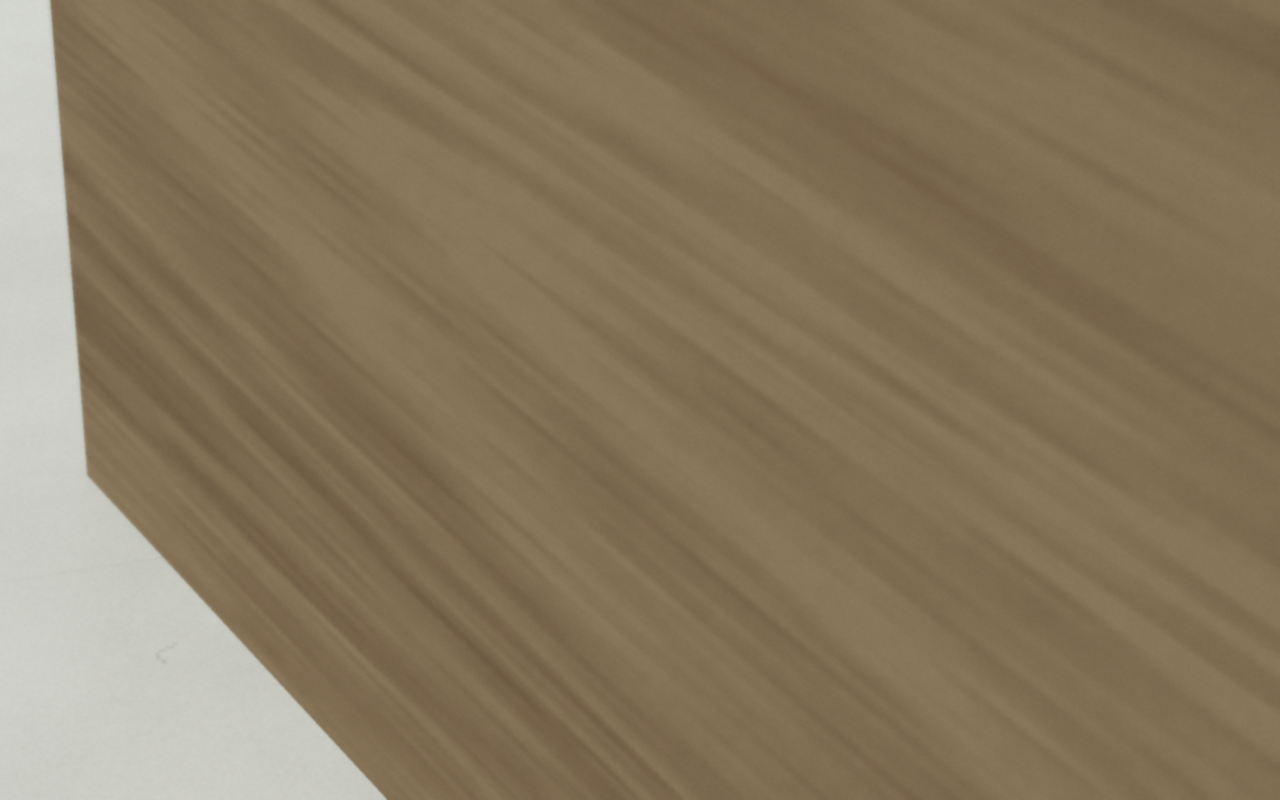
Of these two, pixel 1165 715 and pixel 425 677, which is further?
pixel 425 677

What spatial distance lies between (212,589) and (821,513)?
15.1cm

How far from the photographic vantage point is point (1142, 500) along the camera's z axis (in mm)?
215

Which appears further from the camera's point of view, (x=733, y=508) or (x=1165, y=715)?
(x=733, y=508)

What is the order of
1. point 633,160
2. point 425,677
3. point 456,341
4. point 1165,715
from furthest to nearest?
point 425,677
point 456,341
point 633,160
point 1165,715

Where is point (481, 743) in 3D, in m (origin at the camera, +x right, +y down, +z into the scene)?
(-0.018, 0.039, 0.325)

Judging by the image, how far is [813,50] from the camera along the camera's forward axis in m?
0.234

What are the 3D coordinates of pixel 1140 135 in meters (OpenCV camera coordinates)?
(0.036, -0.019, 0.204)

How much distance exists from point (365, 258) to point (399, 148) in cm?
1.9

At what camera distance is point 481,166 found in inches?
11.32

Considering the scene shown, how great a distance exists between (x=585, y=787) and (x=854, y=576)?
6.6 centimetres

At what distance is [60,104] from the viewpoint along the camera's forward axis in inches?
15.03

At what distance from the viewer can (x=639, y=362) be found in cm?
27.2

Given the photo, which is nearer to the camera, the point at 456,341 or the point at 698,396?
the point at 698,396

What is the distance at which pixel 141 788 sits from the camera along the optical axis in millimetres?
352

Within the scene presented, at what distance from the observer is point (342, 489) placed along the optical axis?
338 millimetres

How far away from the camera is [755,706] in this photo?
271 mm

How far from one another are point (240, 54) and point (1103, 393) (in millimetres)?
145

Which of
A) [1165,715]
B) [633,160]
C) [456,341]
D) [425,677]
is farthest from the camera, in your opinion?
[425,677]

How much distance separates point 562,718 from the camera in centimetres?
30.6

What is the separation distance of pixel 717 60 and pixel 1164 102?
5.6cm

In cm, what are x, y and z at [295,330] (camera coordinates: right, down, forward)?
(-4.1, -0.8, 33.7)

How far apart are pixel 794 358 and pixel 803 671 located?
0.103 feet
